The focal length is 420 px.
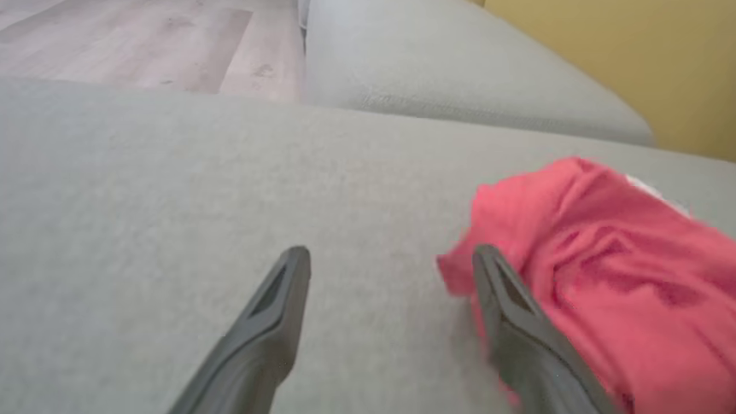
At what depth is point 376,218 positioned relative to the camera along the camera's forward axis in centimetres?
24.5

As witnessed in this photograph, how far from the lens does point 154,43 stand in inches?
59.81

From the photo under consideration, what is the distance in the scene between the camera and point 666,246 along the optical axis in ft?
0.517

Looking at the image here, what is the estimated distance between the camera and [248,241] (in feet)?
0.697

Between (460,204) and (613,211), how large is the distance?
0.360 ft

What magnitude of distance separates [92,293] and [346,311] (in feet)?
0.345

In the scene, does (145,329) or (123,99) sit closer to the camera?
(145,329)

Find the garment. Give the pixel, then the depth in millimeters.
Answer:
(697, 309), 137 millimeters

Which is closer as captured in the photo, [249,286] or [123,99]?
[249,286]

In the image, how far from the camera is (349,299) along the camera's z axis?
0.632 feet

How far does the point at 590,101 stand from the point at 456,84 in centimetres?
24.9

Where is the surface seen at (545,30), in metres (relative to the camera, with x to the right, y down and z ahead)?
(0.487, -0.486, 1.140)

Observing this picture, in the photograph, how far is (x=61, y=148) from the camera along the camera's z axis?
0.847 ft

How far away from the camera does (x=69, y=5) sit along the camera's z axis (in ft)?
5.607

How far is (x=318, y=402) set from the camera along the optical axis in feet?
0.503

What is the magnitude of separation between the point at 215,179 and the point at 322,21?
887 millimetres

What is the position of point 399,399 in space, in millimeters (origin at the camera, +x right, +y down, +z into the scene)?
(12, 75, 158)

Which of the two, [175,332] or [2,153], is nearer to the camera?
[175,332]
